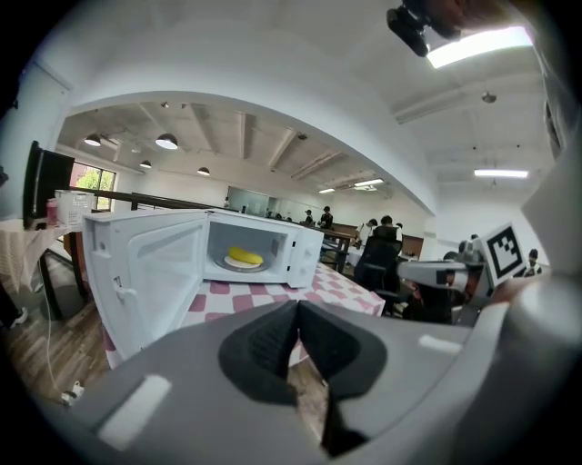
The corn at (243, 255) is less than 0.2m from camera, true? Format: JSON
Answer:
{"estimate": false}
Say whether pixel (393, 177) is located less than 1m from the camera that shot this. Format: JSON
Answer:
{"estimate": false}
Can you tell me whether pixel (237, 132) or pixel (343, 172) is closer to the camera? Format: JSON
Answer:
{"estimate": "pixel (237, 132)"}
